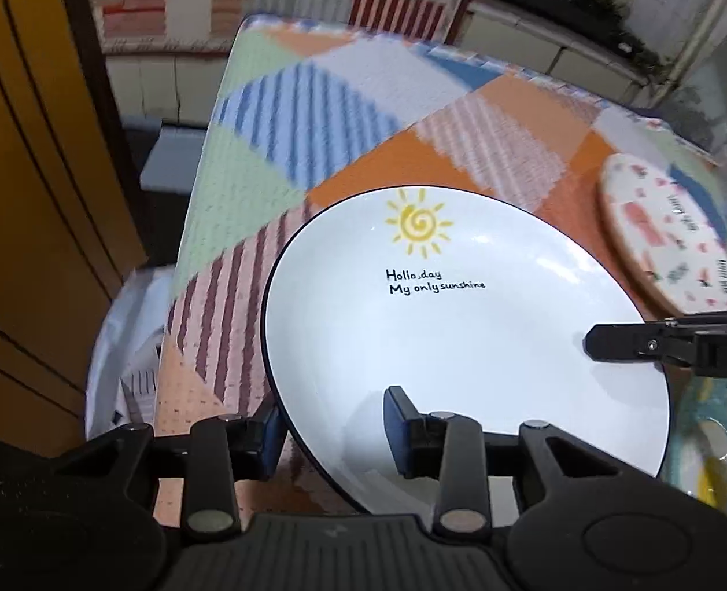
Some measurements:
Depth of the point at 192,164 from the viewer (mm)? Estimated at 1227 millimetres.
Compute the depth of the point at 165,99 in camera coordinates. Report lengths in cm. The camera is 115.8 centimetres from the point at 165,99.
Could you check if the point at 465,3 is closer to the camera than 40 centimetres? No
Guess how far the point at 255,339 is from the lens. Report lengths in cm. Estimated at 22.9 centimetres.
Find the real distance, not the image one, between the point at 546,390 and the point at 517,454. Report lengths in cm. Around 11.3 centimetres.
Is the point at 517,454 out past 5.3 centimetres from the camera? Yes
